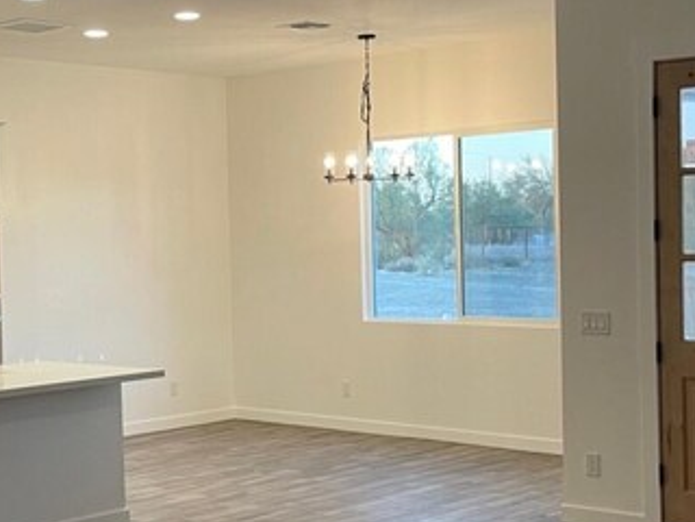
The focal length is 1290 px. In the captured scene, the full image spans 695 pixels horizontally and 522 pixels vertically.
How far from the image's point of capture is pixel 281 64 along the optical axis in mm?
10074

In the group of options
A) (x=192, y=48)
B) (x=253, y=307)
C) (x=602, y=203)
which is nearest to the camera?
(x=602, y=203)

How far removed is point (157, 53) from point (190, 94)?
4.43 feet

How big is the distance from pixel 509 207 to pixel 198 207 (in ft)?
9.05

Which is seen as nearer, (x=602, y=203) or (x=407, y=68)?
(x=602, y=203)

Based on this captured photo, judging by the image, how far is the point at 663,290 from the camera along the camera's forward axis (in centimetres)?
656

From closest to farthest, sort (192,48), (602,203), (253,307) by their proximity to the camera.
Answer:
(602,203)
(192,48)
(253,307)

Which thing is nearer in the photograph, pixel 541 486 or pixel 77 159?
pixel 541 486

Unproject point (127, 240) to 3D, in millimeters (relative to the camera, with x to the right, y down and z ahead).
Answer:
(-1743, -164, 10105)

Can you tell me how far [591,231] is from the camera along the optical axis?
678cm

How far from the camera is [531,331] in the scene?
9.11 m

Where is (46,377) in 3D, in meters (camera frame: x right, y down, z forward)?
(-1.54, 0.60, 6.49)

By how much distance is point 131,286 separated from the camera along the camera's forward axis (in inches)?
399

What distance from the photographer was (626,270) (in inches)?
263

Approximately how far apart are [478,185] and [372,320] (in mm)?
1378

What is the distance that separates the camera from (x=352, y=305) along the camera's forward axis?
10.2 m

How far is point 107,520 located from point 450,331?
3566mm

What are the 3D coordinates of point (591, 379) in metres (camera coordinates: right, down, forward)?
(1.25, 0.61, 6.81)

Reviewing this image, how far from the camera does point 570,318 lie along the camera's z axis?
688 centimetres

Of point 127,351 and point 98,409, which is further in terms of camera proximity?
point 127,351

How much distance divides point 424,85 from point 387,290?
1.60 meters

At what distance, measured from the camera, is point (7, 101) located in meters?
9.19

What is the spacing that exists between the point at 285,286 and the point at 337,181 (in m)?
1.04
